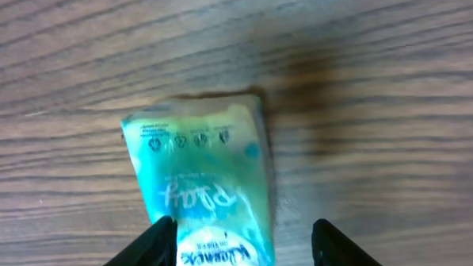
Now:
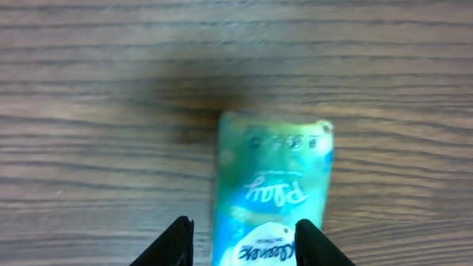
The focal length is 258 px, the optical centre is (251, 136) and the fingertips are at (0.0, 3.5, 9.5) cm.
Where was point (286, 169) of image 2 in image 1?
[198, 171]
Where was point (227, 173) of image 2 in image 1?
[141, 180]
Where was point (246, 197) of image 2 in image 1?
[165, 204]
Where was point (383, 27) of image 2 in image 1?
out of view
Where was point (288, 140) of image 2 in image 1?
[192, 137]
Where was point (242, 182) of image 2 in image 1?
[156, 189]
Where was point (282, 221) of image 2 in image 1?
[219, 224]
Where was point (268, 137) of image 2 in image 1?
[169, 137]
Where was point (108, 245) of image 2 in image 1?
[94, 243]
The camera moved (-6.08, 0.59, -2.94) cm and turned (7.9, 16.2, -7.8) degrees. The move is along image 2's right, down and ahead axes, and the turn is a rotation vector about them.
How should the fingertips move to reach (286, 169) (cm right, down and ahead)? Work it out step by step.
In image 1: (198, 171)
Lens distortion: small
With the camera's turn undone = (198, 171) rotated by (-7.9, -16.2, 7.8) degrees = (104, 200)
Disparity in x = 104 - 286 = -182 px
Pixels from centre = 104 - 251 = -147 px
Depth = (focal length * move right - pixels from centre * move ahead) / disparity = (258 * (-6.08) - (-147) * (-2.94)) / (-182) = (-1568.64 - 432.18) / (-182) = -2000.82 / (-182) = 11.0 cm
Right of the camera = (x - centre x) * depth / focal length = (286 - 251) * 11.0 / 258 = 1.5 cm
Down from the camera = (y - centre y) * depth / focal length = (169 - 136) * 11.0 / 258 = 1.4 cm
Offset = (right, down, depth) - fingertips = (1.5, 1.4, 11.0) - (0.0, 3.5, 9.5) = (1.5, -2.1, 1.5) cm
Between the fingers? no
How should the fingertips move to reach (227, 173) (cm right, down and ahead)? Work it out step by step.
In image 1: (141, 180)
Lens distortion: small
With the camera's turn undone = (141, 180) rotated by (-7.9, -16.2, 7.8) degrees = (24, 206)
Disparity in x = 24 - 227 = -203 px
Pixels from centre = 24 - 251 = -227 px
Depth = (focal length * move right - pixels from centre * move ahead) / disparity = (258 * (-6.08) - (-227) * (-2.94)) / (-203) = (-1568.64 - 667.38) / (-203) = -2236.02 / (-203) = 11.0 cm
Right of the camera = (x - centre x) * depth / focal length = (227 - 251) * 11.0 / 258 = -1.0 cm
Down from the camera = (y - centre y) * depth / focal length = (173 - 136) * 11.0 / 258 = 1.6 cm
Offset = (right, down, depth) - fingertips = (-1.0, 1.6, 11.0) - (0.0, 3.5, 9.5) = (-1.0, -1.9, 1.5) cm
Between the fingers? no
